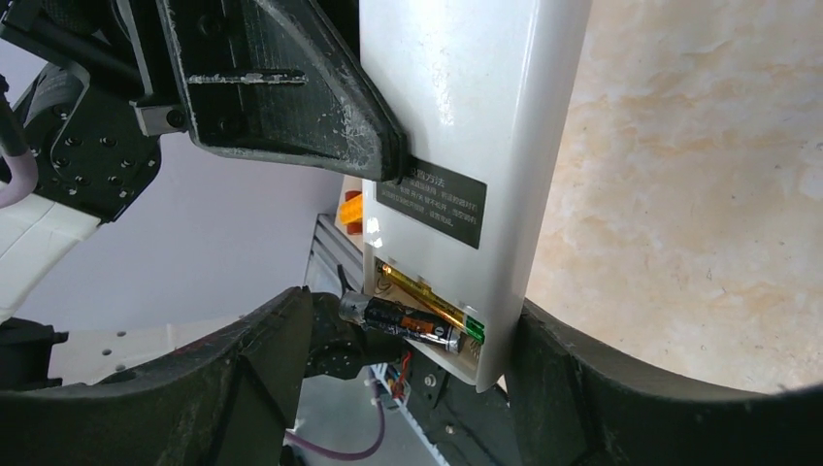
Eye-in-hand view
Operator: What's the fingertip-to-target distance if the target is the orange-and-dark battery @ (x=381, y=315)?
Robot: I estimate 0.019 m.
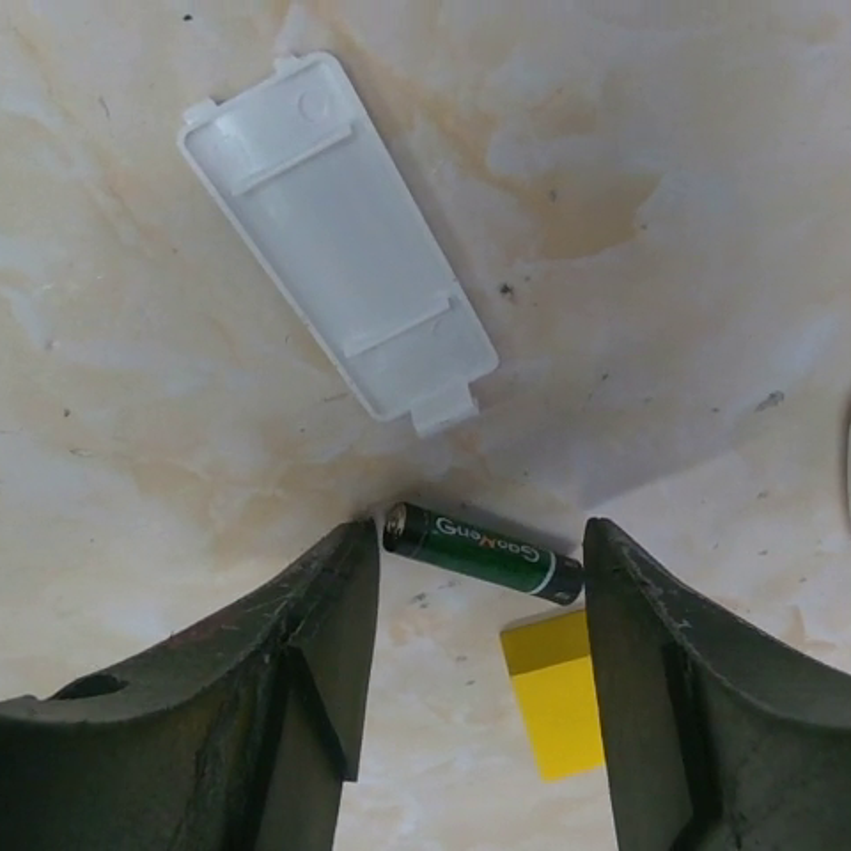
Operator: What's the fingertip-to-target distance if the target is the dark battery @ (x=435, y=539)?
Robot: I estimate 0.008 m.
